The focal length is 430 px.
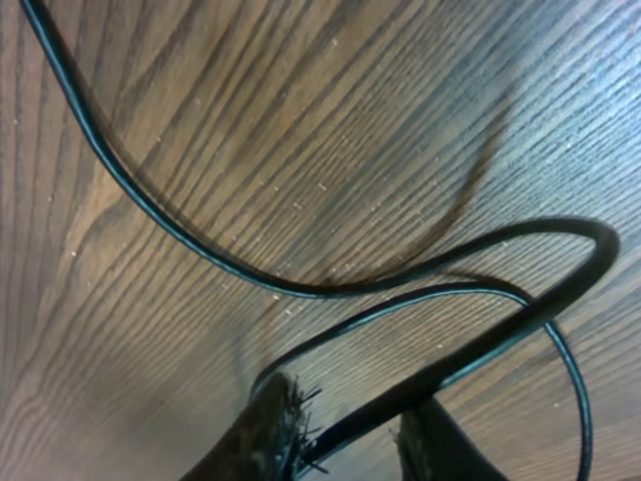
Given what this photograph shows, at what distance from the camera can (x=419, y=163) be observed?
0.141 m

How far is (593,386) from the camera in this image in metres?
0.209

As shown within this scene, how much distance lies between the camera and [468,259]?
0.541 ft

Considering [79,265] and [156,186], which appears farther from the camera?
[79,265]

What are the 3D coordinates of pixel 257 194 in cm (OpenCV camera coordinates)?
(-2.3, -1.7, 15.9)

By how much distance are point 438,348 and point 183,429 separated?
0.196m

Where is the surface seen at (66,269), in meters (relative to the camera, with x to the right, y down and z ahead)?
(-0.114, 0.013, 0.205)

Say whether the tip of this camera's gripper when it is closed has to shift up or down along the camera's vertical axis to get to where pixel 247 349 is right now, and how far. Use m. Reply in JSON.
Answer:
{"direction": "down", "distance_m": 0.022}

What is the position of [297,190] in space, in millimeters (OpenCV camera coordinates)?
(-8, -18, 156)

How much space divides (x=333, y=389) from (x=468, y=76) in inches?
7.18

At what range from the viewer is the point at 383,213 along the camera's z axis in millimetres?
156

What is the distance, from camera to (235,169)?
15.4 cm

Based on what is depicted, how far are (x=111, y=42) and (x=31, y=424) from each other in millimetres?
315

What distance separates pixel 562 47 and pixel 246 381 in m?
0.219

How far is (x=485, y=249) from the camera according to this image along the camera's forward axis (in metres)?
0.161

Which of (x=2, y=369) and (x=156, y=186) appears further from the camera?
(x=2, y=369)

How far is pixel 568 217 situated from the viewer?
0.476 feet

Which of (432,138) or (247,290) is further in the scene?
(247,290)

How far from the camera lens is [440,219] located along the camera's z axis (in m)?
0.155

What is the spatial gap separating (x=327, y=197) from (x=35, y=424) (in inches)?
12.22

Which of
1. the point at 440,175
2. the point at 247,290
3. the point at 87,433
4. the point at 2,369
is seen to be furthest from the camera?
the point at 87,433

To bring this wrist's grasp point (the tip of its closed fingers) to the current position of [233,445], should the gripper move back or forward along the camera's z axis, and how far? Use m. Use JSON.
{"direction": "back", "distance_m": 0.029}

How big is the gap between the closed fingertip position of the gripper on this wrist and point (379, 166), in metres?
0.078

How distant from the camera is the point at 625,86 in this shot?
0.114m

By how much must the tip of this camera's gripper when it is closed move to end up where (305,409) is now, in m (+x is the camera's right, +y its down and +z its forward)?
(-0.017, 0.067, 0.168)

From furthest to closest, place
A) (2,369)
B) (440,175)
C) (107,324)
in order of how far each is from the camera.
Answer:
(2,369)
(107,324)
(440,175)

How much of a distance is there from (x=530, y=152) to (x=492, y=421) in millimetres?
176
